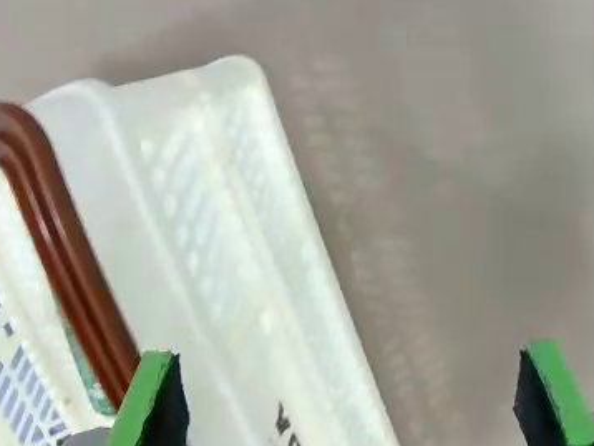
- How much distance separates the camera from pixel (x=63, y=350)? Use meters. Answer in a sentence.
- It's about 0.432 meters away.
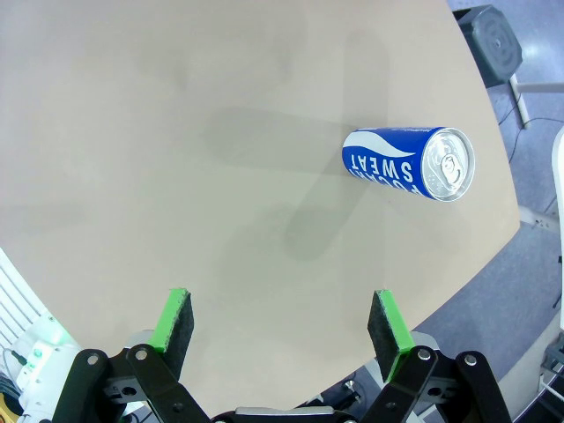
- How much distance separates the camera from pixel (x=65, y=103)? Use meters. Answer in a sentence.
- It's about 0.236 meters away.
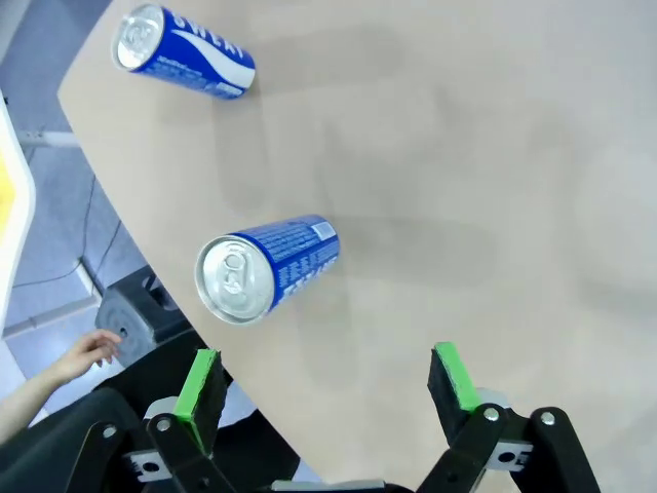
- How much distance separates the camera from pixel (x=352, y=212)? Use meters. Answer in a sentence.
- It's about 0.308 meters away.
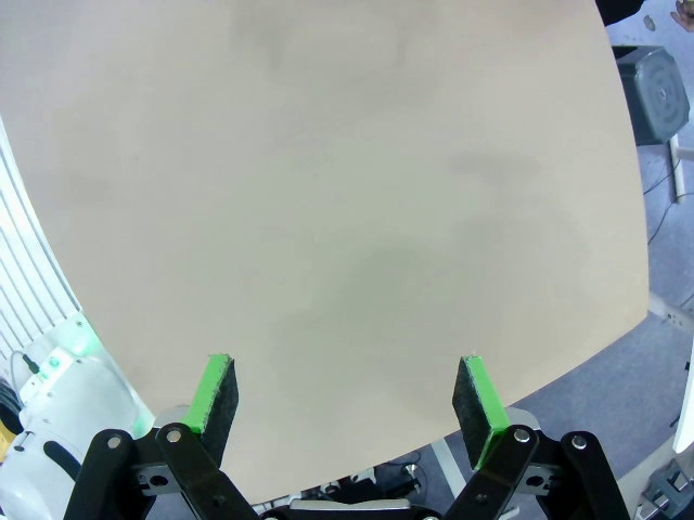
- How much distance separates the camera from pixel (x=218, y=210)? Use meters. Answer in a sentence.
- It's about 0.305 meters away.
